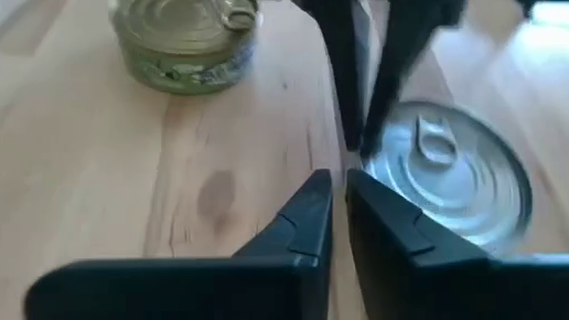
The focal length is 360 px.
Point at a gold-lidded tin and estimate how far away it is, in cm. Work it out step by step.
Pixel: (183, 28)
Opposite edges: (112, 16), (250, 47)
Size in the image = sqrt((250 - 112)**2 + (47 - 16)**2) = 141 px
True size ~ 7.7 cm
Depth = focal length * true size / size in the image = 360 * 7.7 / 141 = 19.7 cm
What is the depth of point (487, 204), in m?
0.198
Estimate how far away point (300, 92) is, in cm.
22.9
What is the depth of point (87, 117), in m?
0.190
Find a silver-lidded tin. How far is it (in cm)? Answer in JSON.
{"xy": [455, 182], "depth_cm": 20.2}
